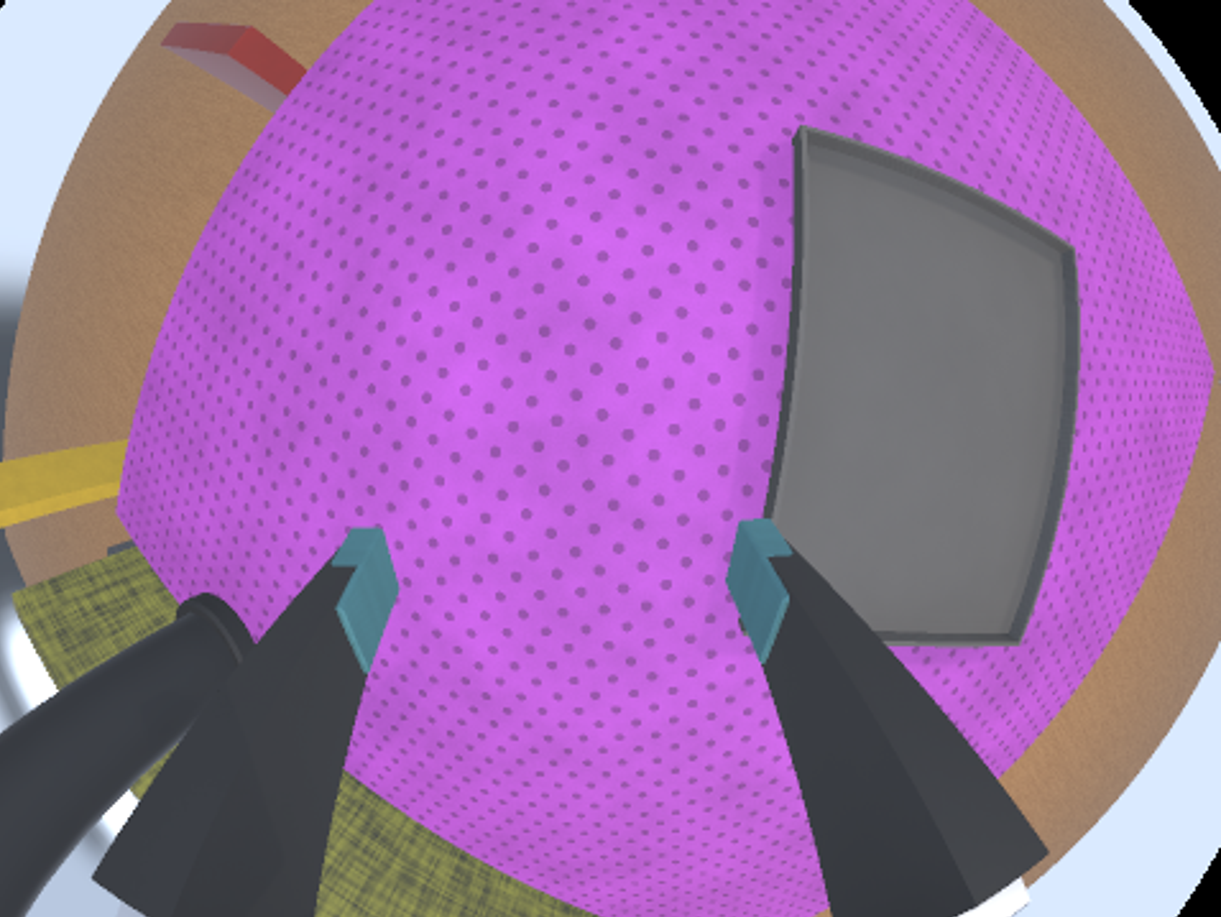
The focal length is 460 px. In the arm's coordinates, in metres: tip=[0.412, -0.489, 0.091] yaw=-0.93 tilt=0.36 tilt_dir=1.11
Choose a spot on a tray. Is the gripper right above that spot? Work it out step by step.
Tray: pixel (923, 397)
Where the gripper would land: (599, 483)
Offset right in the image ≈ 0.162 m
Offset up in the image ≈ 0.045 m
Image right, in the arm's axes = (cos(yaw), sin(yaw)) = (cos(-0.93), sin(-0.93)) = (0.598, -0.802)
Image up, in the arm's axes = (-sin(yaw), cos(yaw)) = (0.802, 0.598)
Move = offset right · image right + offset up · image up = 0.162 · (0.598, -0.802) + 0.045 · (0.802, 0.598) = (0.133, -0.103) m
Goal = tip + move = (0.412, -0.489) + (0.133, -0.103) = (0.545, -0.592) m
Distance to move = √(0.133² + (-0.103)²) = 0.168 m
Lined up (within 0.02 m)? 0.168 ≥ 0.02, so no
